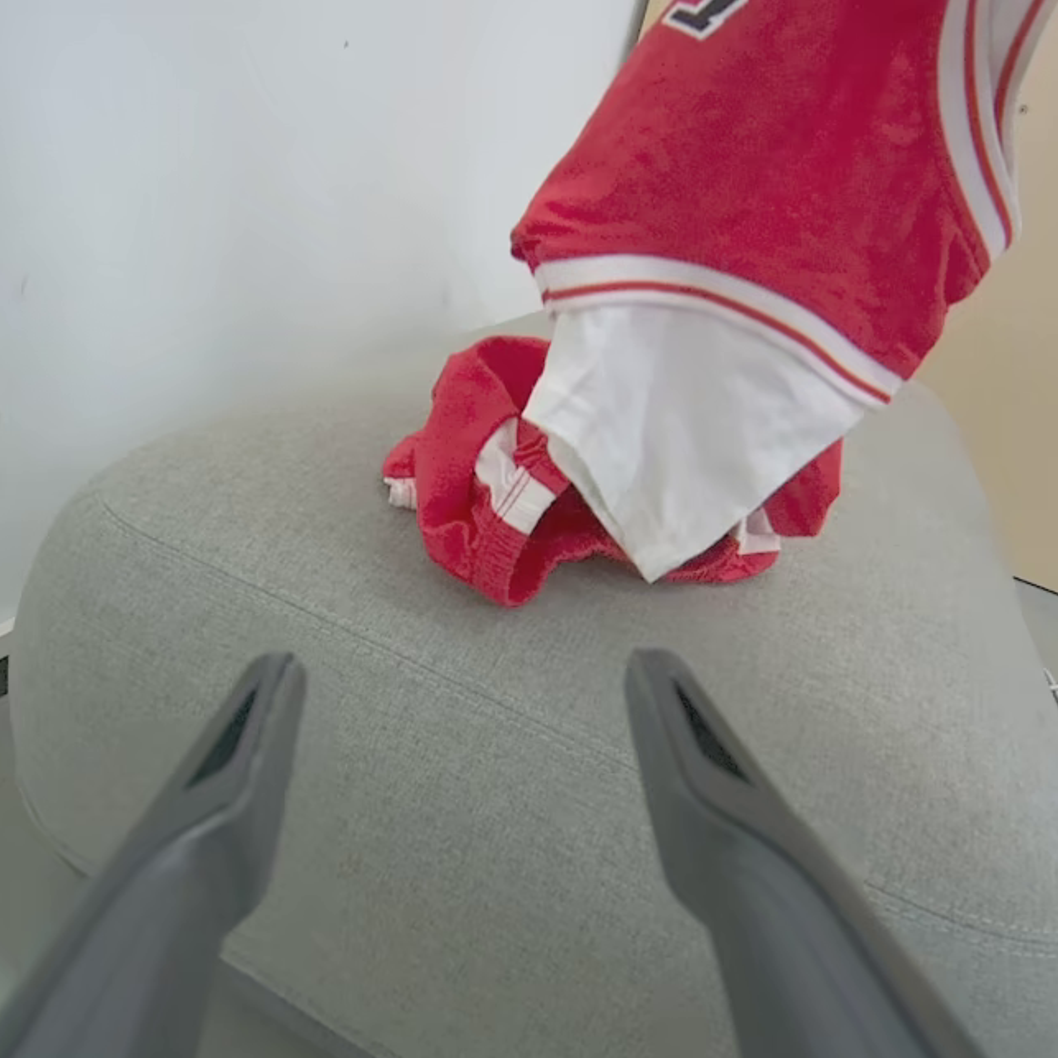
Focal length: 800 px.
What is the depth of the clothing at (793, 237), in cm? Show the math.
Actual span ~ 14.6 cm
Endpoints: (605, 96), (933, 342)
Apparent span = sqrt((933 - 605)**2 + (342 - 96)**2) = 410 px
Distance = focal length * actual span / apparent span = 800 * 14.6 / 410 = 28.5 cm
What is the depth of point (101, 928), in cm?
6.8
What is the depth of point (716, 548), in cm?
38.8
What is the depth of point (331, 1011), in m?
0.42
